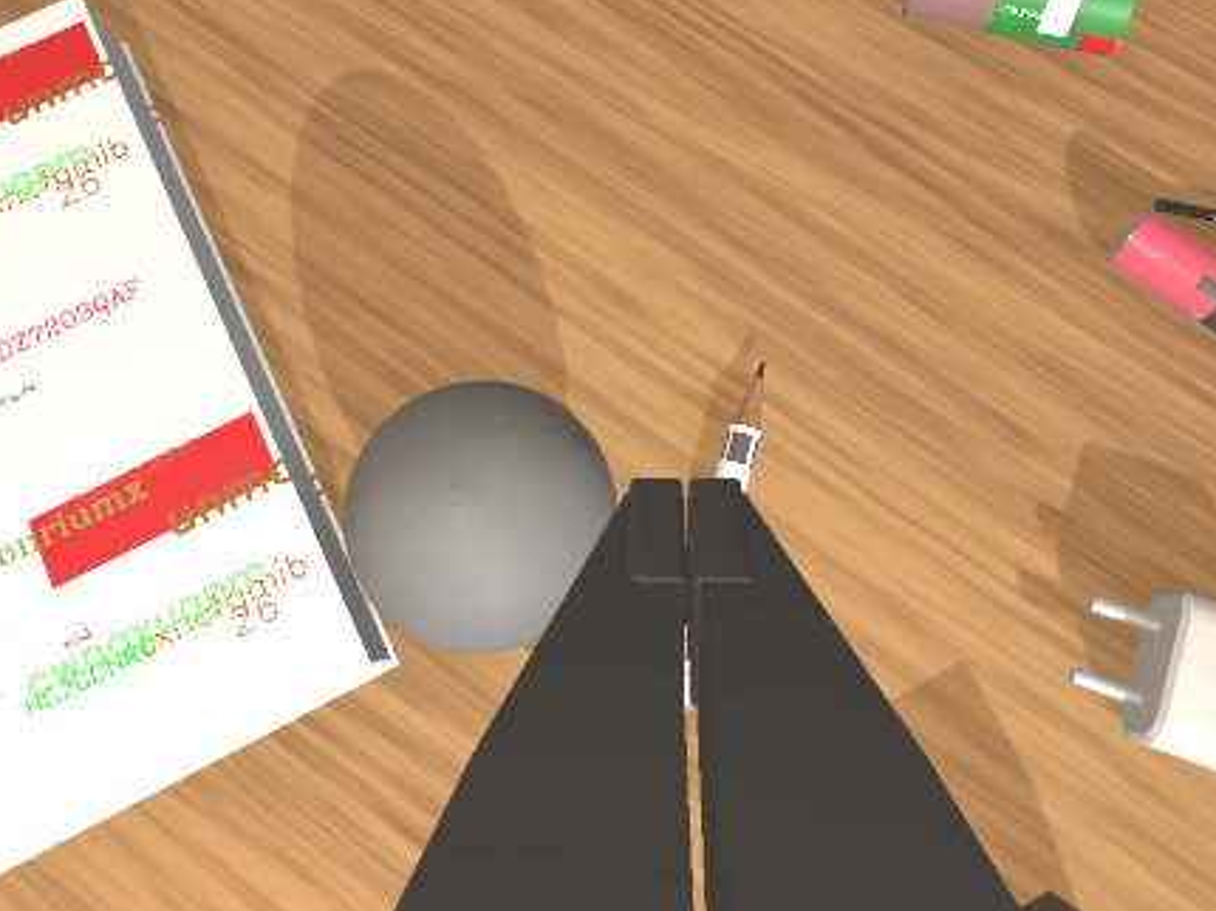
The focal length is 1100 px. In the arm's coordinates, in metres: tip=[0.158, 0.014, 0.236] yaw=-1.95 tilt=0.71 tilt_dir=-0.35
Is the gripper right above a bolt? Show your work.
Bolt: at (1214, 216)
Spot straight below the gripper: (678, 586)
Gap right in the image ~ 0.155 m
Gap up in the image ~ 0.106 m
Image right, in the arm's axes = (cos(yaw), sin(yaw)) = (cos(-1.95), sin(-1.95)) = (-0.370, -0.929)
Image up, in the arm's axes = (-sin(yaw), cos(yaw)) = (0.929, -0.370)
Move = gap right * image right + gap up * image up = 0.155 * (-0.370, -0.929) + 0.106 * (0.929, -0.370) = (0.041, -0.183) m
Goal = tip + move = (0.158, 0.014) + (0.041, -0.183) = (0.199, -0.169) m
Distance to move = sqrt(0.041**2 + (-0.183)**2) = 0.188 m
Lined up (within 0.02 m)? 0.188 >= 0.02, so no
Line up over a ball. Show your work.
Ball: at (476, 513)
Spot straight below the gripper: (678, 586)
Gap right in the image ~ -0.044 m
Gap up in the image ~ 0.013 m
Image right, in the arm's axes = (cos(yaw), sin(yaw)) = (cos(-1.95), sin(-1.95)) = (-0.370, -0.929)
Image up, in the arm's axes = (-sin(yaw), cos(yaw)) = (0.929, -0.370)
Move = gap right * image right + gap up * image up = -0.044 * (-0.370, -0.929) + 0.013 * (0.929, -0.370) = (0.028, 0.036) m
Goal = tip + move = (0.158, 0.014) + (0.028, 0.036) = (0.186, 0.050) m
Distance to move = sqrt(0.028**2 + 0.036**2) = 0.046 m
Lined up already (within 0.02 m)? 0.046 >= 0.02, so no
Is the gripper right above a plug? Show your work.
Plug: at (1211, 686)
Spot straight below the gripper: (678, 586)
Gap right in the image ~ 0.129 m
Gap up in the image ~ -0.024 m
Image right, in the arm's axes = (cos(yaw), sin(yaw)) = (cos(-1.95), sin(-1.95)) = (-0.370, -0.929)
Image up, in the arm's axes = (-sin(yaw), cos(yaw)) = (0.929, -0.370)
Move = gap right * image right + gap up * image up = 0.129 * (-0.370, -0.929) + (-0.024) * (0.929, -0.370) = (-0.070, -0.111) m
Goal = tip + move = (0.158, 0.014) + (-0.070, -0.111) = (0.088, -0.097) m
Distance to move = sqrt((-0.070)**2 + (-0.111)**2) = 0.131 m
Lined up (within 0.02 m)? 0.131 >= 0.02, so no
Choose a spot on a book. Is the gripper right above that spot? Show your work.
Book: at (9, 482)
Spot straight below the gripper: (678, 586)
Gap right in the image ~ -0.171 m
Gap up in the image ~ 0.024 m
Image right, in the arm's axes = (cos(yaw), sin(yaw)) = (cos(-1.95), sin(-1.95)) = (-0.370, -0.929)
Image up, in the arm's axes = (-sin(yaw), cos(yaw)) = (0.929, -0.370)
Move = gap right * image right + gap up * image up = -0.171 * (-0.370, -0.929) + 0.024 * (0.929, -0.370) = (0.086, 0.150) m
Goal = tip + move = (0.158, 0.014) + (0.086, 0.150) = (0.244, 0.164) m
Distance to move = sqrt(0.086**2 + 0.150**2) = 0.173 m
Lined up (within 0.02 m)? 0.173 >= 0.02, so no
